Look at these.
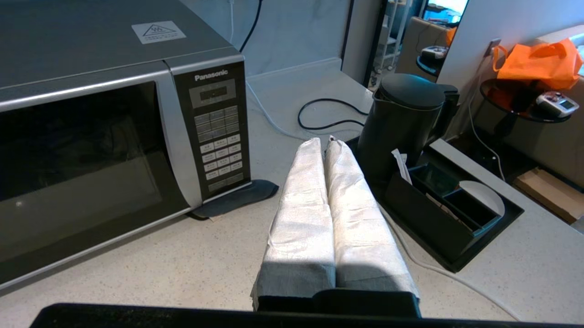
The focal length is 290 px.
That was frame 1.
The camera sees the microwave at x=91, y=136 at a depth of 34.7 cm.
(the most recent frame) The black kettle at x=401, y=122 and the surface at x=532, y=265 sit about 33.2 cm from each other.
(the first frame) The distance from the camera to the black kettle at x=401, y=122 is 51.0 cm.
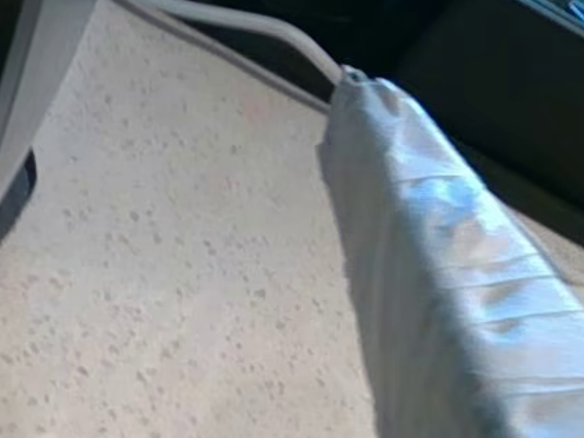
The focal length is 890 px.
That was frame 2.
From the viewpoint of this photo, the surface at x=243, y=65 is 47.0 cm away.
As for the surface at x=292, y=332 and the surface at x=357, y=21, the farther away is the surface at x=357, y=21.
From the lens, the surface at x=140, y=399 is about 30.7 cm away.
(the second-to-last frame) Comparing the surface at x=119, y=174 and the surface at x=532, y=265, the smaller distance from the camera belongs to the surface at x=119, y=174.
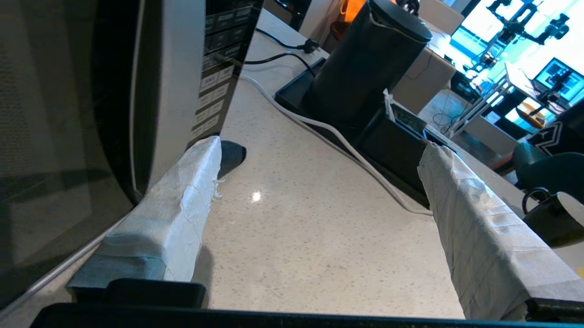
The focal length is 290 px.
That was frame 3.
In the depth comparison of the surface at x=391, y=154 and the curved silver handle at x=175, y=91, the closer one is the curved silver handle at x=175, y=91.
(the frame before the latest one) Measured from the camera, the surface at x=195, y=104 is 42.9 cm away.
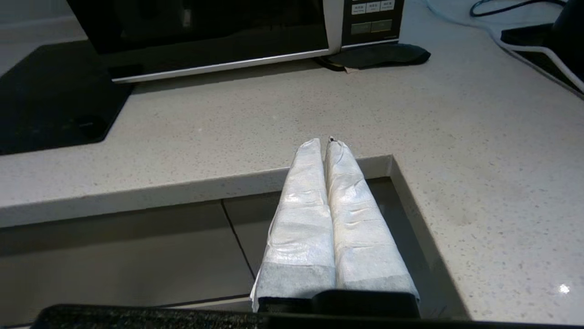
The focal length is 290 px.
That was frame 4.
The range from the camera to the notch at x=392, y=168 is 34.6 cm.
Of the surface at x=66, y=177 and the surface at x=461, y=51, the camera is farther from the surface at x=461, y=51.
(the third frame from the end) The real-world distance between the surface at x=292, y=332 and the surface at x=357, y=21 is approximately 19.1 cm.
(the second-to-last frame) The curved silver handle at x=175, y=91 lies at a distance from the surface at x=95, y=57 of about 4.1 cm.
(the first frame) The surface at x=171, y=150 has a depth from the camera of 40.4 cm.
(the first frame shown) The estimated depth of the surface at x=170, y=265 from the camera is 48.1 cm.
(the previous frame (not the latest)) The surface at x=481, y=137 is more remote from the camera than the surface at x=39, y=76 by 204.1 cm.
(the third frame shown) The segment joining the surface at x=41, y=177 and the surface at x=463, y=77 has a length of 343.7 cm.
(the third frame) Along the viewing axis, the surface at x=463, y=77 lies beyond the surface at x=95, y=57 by 278.4 cm.
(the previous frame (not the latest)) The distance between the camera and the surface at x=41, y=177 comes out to 16.2 cm.
